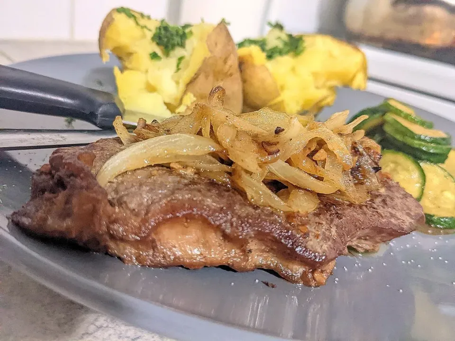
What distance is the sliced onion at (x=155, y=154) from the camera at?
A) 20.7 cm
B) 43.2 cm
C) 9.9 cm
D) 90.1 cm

A

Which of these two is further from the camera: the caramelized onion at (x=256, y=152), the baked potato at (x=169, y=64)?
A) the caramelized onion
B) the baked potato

B

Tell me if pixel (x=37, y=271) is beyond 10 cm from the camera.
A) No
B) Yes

B

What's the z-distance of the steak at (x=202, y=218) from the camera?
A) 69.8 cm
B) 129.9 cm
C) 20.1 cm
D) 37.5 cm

C

